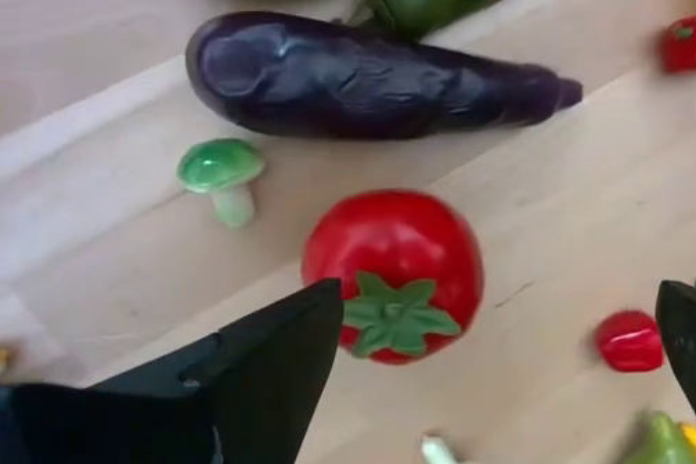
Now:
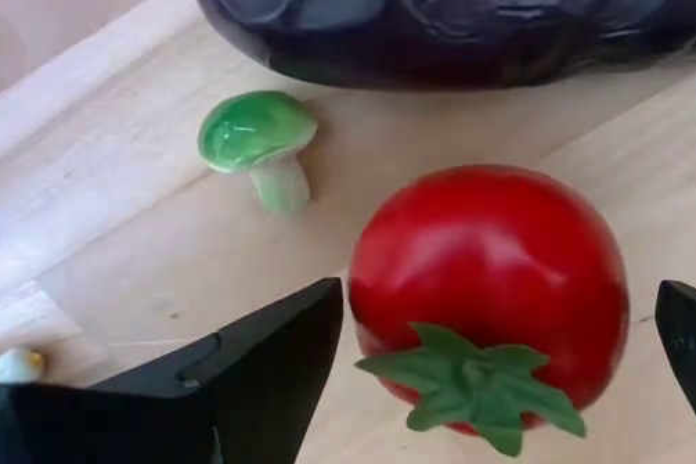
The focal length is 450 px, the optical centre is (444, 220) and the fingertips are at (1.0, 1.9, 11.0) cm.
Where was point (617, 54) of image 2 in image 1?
[459, 122]
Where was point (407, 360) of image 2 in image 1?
[350, 307]
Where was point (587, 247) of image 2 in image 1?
[459, 236]
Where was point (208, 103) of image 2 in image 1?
[181, 146]
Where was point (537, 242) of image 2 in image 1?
[428, 233]
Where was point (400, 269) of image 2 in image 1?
[340, 252]
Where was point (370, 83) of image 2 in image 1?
[303, 136]
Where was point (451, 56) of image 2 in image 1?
[358, 120]
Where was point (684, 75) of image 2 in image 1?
[506, 136]
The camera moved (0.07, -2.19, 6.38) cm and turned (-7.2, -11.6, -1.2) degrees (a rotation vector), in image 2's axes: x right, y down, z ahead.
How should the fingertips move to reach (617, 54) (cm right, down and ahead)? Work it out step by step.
In image 1: (459, 122)
Lens distortion: small
With the camera's turn undone = (459, 122) rotated by (7.2, 11.6, 1.2) degrees = (557, 58)
Parallax in x = 557 - 617 = -60 px
Pixels from centre = 557 - 444 = 113 px
Depth = (focal length * move right - pixels from centre * move ahead) / parallax = (450 * 0.07 - 113 * 6.38) / (-60) = (31.5 - 720.94) / (-60) = -689.44 / (-60) = 11.5 cm
Right of the camera = (x - centre x) * depth / focal length = (617 - 444) * 11.5 / 450 = 4.4 cm
Down from the camera = (y - centre y) * depth / focal length = (54 - 220) * 11.5 / 450 = -4.2 cm
From the fingertips = (right, down, depth) - fingertips = (4.4, -4.2, 11.5) - (1.0, 1.9, 11.0) = (3.4, -6.1, 0.5) cm
Would closing now pinch that exact spot? no
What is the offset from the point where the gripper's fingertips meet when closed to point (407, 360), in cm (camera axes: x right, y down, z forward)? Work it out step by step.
In image 1: (350, 307)
Lens distortion: small
With the camera's turn undone = (350, 307) rotated by (7.2, 11.6, 1.2) degrees = (442, 247)
Parallax in y = 247 - 360 = -113 px
Pixels from centre = 247 - 220 = 27 px
Depth = (focal length * move down - pixels from centre * move ahead) / parallax = (450 * (-2.19) - 27 * 6.38) / (-113) = (-985.5 - 172.26) / (-113) = -1157.76 / (-113) = 10.2 cm
Right of the camera = (x - centre x) * depth / focal length = (407 - 444) * 10.2 / 450 = -0.8 cm
Down from the camera = (y - centre y) * depth / focal length = (360 - 220) * 10.2 / 450 = 3.2 cm
From the fingertips = (right, down, depth) - fingertips = (-0.8, 3.2, 10.2) - (1.0, 1.9, 11.0) = (-1.8, 1.3, -0.8) cm
Would closing now pinch that exact spot? maybe
